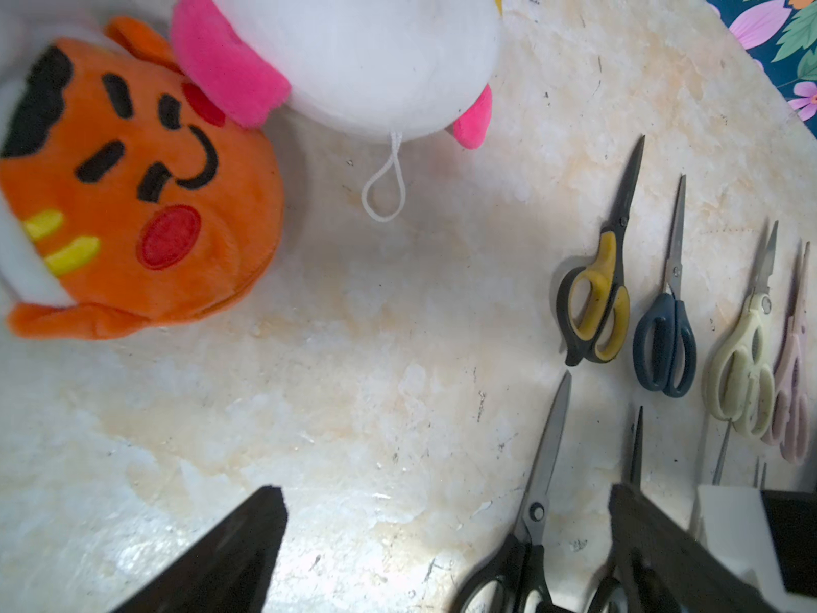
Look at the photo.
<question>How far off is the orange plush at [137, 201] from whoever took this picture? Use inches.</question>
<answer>~3.8 inches</answer>
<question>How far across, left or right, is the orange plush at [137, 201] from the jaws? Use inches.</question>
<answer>3.5 inches to the left</answer>
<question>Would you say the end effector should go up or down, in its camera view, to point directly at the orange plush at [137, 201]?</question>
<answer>up</answer>
